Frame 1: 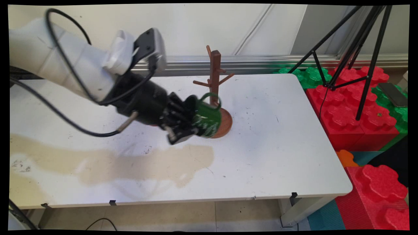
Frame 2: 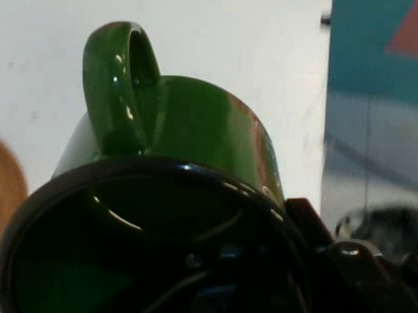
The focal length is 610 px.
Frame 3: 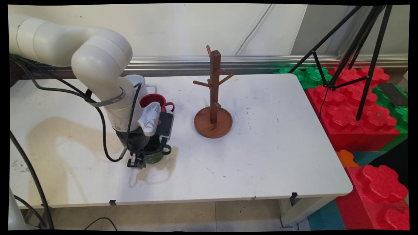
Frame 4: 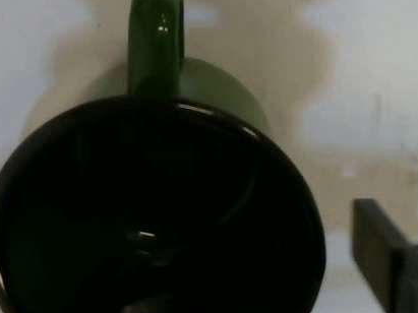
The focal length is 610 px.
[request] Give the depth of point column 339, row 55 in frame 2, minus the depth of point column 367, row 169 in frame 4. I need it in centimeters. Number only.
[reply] 100.1
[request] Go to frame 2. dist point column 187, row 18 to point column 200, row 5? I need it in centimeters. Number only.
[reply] 1.9
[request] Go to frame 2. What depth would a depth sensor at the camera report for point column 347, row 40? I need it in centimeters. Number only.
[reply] 118.2
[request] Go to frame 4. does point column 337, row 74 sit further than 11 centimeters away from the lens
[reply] yes
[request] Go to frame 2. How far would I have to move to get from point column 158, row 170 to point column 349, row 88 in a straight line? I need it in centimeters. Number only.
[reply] 130.1
